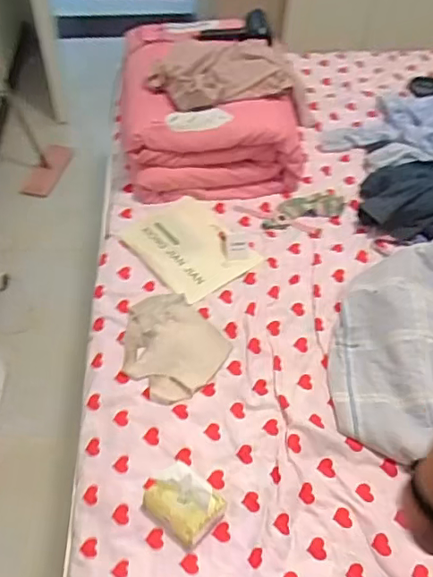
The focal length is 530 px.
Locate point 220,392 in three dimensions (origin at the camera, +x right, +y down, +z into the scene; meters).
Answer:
(0.007, 0.218, 1.071)

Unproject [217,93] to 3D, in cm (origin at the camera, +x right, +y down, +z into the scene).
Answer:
(-0.4, -48.8, 149.7)

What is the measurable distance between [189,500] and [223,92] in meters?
1.075

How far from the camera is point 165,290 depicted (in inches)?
48.79

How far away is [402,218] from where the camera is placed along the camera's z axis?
141.8cm

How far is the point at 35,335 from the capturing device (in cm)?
187.9

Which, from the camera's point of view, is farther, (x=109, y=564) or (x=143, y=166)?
(x=143, y=166)

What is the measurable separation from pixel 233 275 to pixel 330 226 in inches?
12.86

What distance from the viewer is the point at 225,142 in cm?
143.9

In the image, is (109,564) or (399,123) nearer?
(109,564)

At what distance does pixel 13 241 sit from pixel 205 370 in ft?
4.321

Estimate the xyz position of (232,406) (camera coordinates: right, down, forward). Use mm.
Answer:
(30, 243, 1048)

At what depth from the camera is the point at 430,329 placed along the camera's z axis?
1.132 metres

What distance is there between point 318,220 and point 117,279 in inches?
21.96

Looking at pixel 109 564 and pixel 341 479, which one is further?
pixel 341 479

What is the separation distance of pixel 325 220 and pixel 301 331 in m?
0.394

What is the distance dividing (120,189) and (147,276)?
1.167ft

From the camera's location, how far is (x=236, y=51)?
62.63 inches

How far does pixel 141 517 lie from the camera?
87.0cm

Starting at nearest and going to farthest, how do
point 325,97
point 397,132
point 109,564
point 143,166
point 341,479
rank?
point 109,564, point 341,479, point 143,166, point 397,132, point 325,97

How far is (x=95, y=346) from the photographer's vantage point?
3.743 ft

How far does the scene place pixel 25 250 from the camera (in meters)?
2.113

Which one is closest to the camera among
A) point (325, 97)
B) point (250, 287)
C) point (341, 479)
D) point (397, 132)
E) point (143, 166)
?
point (341, 479)
